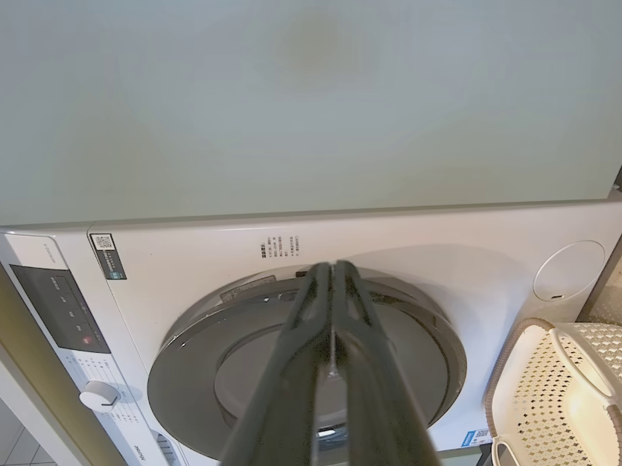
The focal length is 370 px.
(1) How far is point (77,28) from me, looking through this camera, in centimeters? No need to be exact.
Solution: ~29 cm
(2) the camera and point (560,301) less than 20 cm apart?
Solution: no
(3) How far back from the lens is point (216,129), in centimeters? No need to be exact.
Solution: ~34 cm
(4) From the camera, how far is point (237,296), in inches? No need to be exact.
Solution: ~16 in
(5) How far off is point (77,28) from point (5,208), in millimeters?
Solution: ~195 mm
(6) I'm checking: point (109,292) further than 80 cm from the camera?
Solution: no
